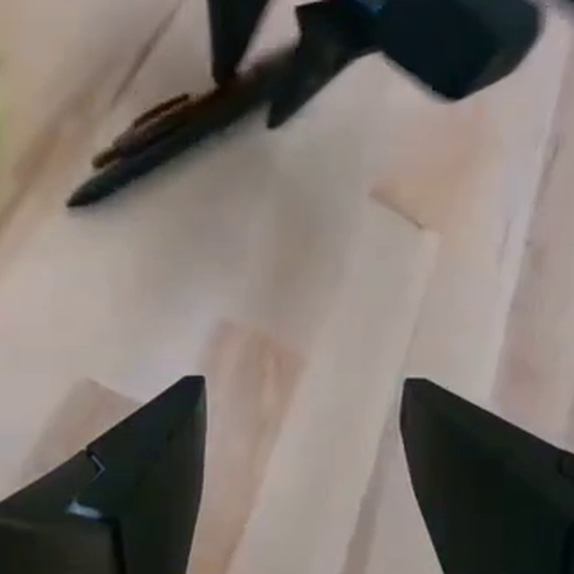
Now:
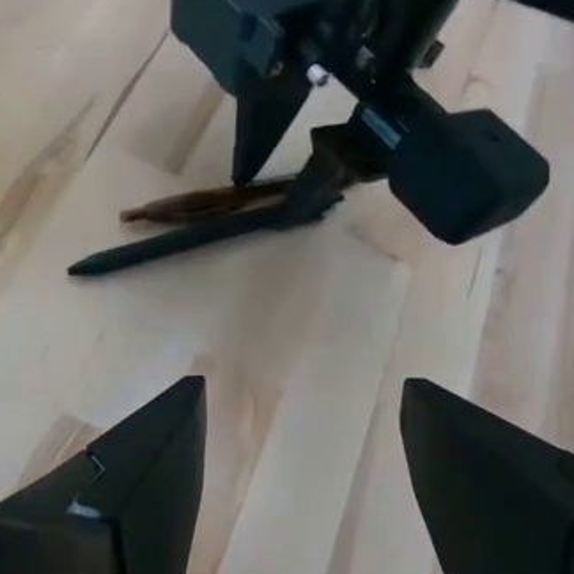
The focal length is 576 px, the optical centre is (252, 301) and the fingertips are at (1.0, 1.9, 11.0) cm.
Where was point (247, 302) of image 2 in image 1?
[269, 265]
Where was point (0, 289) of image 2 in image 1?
[16, 252]
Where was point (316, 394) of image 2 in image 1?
[340, 362]
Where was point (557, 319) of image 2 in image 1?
out of view
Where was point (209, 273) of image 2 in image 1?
[223, 221]
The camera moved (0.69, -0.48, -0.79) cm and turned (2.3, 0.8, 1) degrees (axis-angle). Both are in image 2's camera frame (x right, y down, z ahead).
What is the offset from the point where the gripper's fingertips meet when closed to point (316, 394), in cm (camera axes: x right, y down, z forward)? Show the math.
Same point in image 1: (340, 362)
Lens distortion: small
With the camera's turn undone = (340, 362) rotated by (-2.3, -0.8, -1) degrees = (333, 384)
Disparity in x = 333 - 316 = 17 px
Pixels from centre = 333 - 252 = 81 px
Depth = (focal length * move right - pixels from centre * move ahead) / disparity = (576 * 0.69 - 81 * (-0.79)) / 17 = (397.44 - (-63.99)) / 17 = 461.43 / 17 = 27.1 cm
Right of the camera = (x - centre x) * depth / focal length = (316 - 252) * 27.1 / 576 = 3.0 cm
Down from the camera = (y - centre y) * depth / focal length = (394 - 301) * 27.1 / 576 = 4.4 cm
Offset = (right, down, depth) - fingertips = (3.0, 4.4, 27.1) - (1.0, 1.9, 11.0) = (2.0, 2.5, 16.1) cm
Between the fingers? no
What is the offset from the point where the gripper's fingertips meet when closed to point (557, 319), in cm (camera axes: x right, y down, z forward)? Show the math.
Same point in image 1: out of view, so can't triangulate
Depth: about 32.1 cm
Right of the camera = (x - centre x) * depth / focal length = (557 - 252) * 32.1 / 576 = 17.0 cm
Down from the camera = (y - centre y) * depth / focal length = (319 - 301) * 32.1 / 576 = 1.0 cm
Offset = (right, down, depth) - fingertips = (17.0, 1.0, 32.1) - (1.0, 1.9, 11.0) = (16.0, -0.9, 21.1) cm
Between the fingers? no
